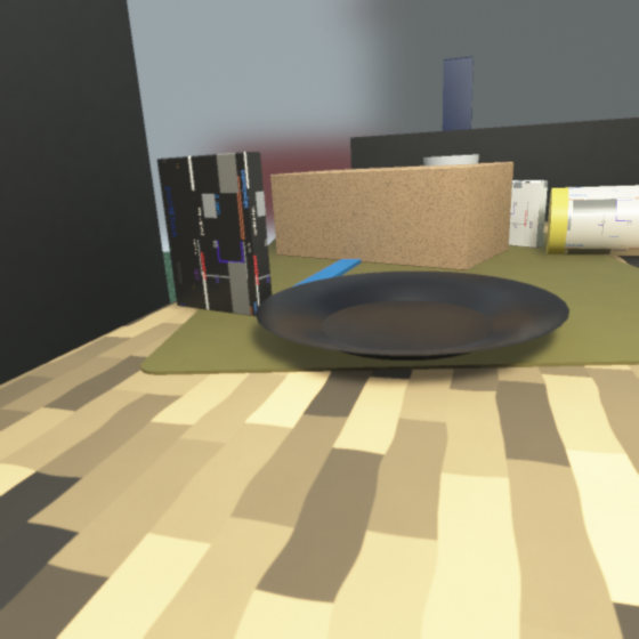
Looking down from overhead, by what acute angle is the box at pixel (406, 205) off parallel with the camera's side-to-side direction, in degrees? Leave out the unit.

37

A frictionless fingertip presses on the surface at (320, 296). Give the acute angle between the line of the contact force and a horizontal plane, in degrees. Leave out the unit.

71

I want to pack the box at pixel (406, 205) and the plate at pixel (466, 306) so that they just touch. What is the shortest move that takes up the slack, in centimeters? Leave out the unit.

9

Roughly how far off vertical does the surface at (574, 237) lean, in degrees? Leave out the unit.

22

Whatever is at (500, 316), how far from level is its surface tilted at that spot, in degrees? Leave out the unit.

23

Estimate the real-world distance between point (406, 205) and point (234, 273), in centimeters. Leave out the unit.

22

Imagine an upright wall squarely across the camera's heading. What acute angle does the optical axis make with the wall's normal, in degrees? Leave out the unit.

17

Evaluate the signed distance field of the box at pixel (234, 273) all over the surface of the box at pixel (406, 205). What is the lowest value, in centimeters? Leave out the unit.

19

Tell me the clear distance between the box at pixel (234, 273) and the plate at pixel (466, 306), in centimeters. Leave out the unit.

1

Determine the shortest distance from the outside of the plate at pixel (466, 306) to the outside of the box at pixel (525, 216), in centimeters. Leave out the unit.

23

